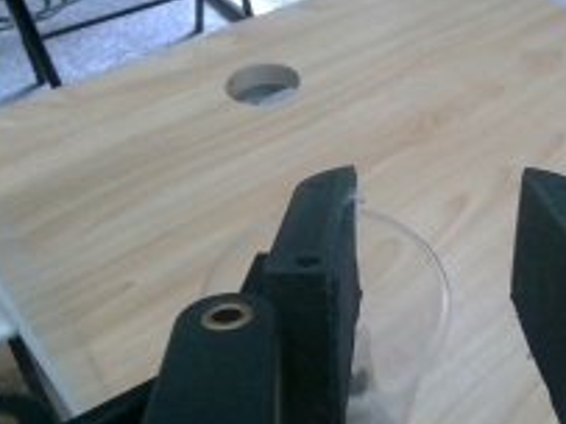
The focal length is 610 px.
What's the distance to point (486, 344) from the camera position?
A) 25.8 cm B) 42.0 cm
A
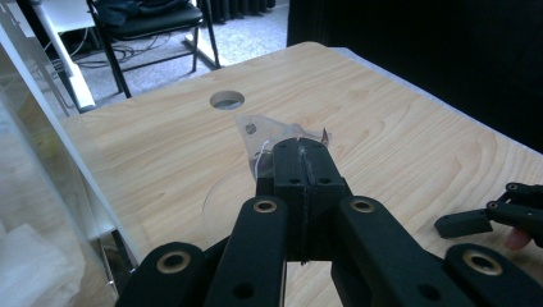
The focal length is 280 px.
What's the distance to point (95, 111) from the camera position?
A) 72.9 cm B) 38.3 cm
B
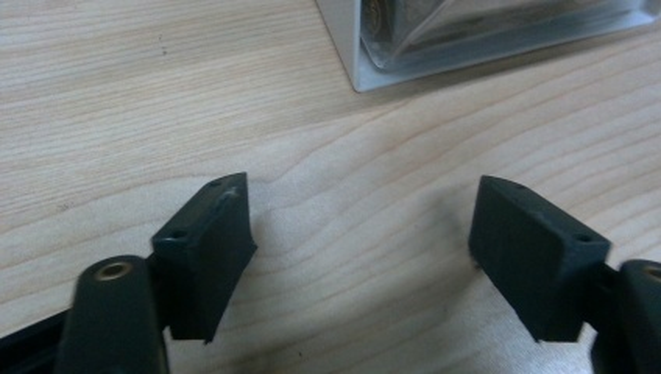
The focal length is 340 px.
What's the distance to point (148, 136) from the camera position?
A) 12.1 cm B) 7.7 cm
A
